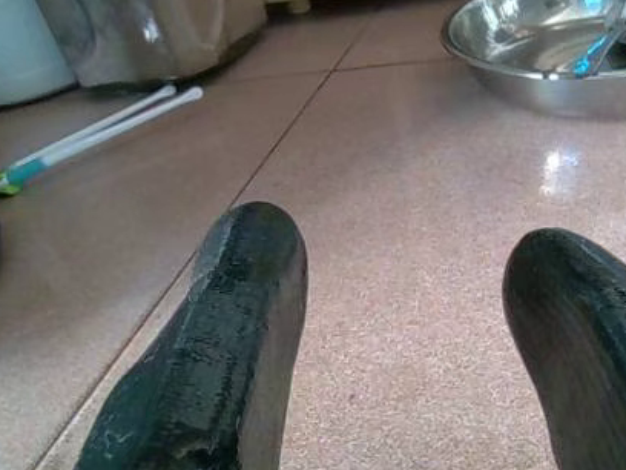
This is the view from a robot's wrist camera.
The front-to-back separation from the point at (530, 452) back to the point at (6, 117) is thirty-two centimetres.
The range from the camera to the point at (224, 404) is six centimetres.
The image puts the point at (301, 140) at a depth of thirty-one centimetres.
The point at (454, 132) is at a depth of twenty-seven centimetres.
